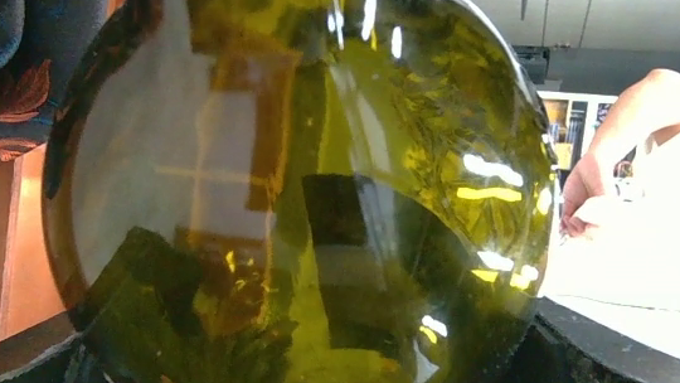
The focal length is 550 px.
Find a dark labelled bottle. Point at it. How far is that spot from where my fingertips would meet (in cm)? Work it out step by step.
Where the fingertips would meet: pixel (322, 268), depth ~ 14.9 cm
Dark labelled bottle: pixel (300, 184), depth ~ 6.4 cm
Forward = object depth - fingertip depth = 6.4 - 14.9 = -8.5 cm
Right of the fingertips ~ -0.3 cm
Down from the fingertips ~ -2.1 cm
Straight-line distance = sqrt(forward**2 + right**2 + down**2) = sqrt((-8.5)**2 + (-0.3)**2 + (-2.1)**2) = 8.8 cm
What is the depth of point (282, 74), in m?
0.06
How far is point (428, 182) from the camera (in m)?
0.07
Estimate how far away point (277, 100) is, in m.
0.06
